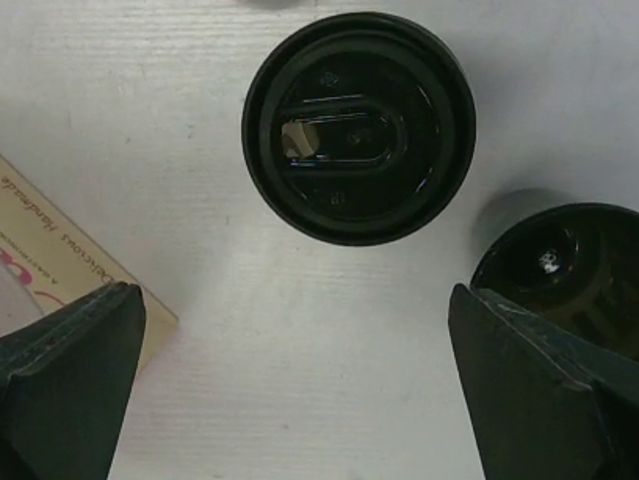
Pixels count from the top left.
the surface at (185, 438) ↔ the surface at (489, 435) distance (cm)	31
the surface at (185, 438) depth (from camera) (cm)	39
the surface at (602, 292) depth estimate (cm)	30
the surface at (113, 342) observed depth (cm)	12
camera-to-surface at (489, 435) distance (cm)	12
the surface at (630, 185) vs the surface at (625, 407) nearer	surface at (625, 407)
